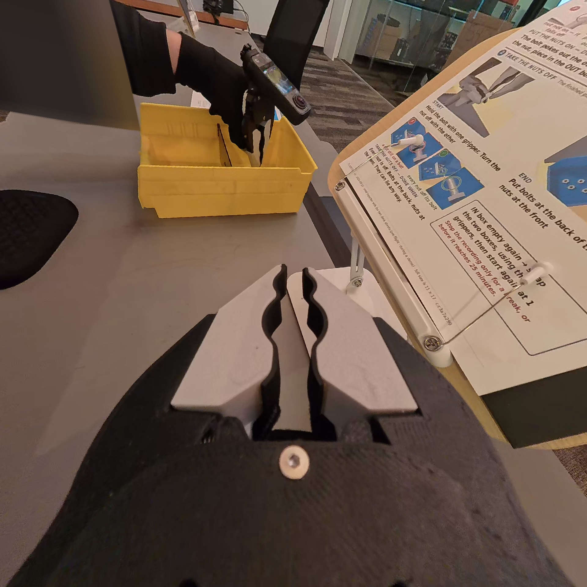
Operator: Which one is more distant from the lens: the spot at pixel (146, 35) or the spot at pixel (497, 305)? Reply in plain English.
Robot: The spot at pixel (146, 35) is more distant.
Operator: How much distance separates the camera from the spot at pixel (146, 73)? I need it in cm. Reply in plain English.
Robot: Looks like 37.6 cm.
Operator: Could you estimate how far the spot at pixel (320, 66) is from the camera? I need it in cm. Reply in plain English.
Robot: That's 375.3 cm.
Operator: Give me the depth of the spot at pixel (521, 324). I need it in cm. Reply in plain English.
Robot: 16.8 cm.
